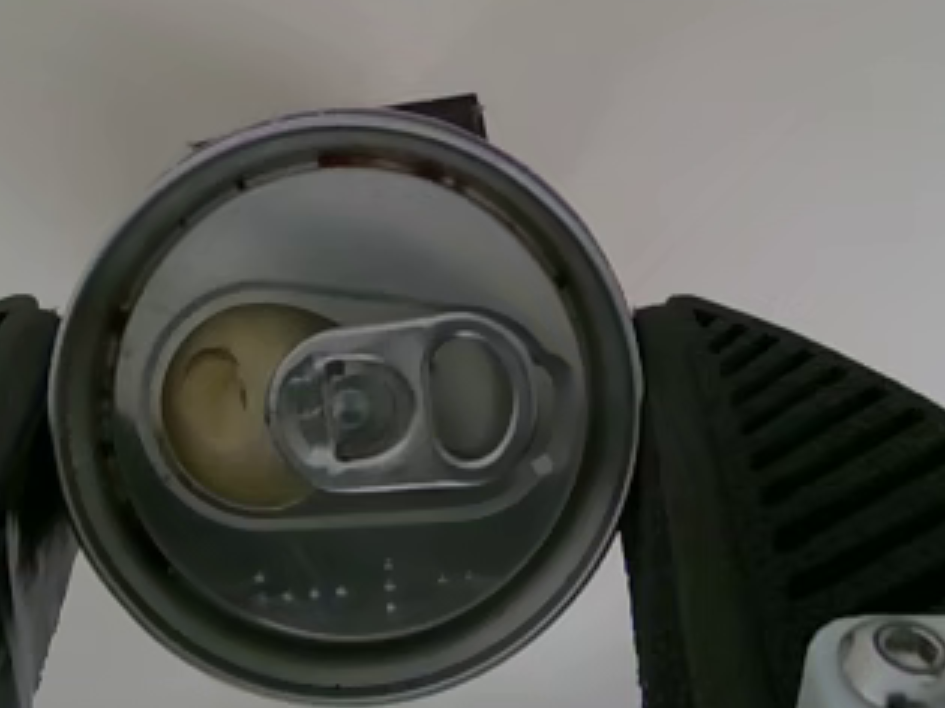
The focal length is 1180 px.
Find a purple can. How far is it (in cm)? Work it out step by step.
Position in the image: (343, 562)
Opposite edges: (287, 117), (411, 698)
Size in pixels = √((411 - 287)² + (698 - 117)²) = 594 px
True size ≈ 5.6 cm
Depth = focal length × true size / size in pixels = 1180 × 5.6 / 594 = 11.1 cm
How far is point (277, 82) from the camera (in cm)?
28.5
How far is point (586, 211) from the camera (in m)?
0.29
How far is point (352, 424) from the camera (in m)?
0.11
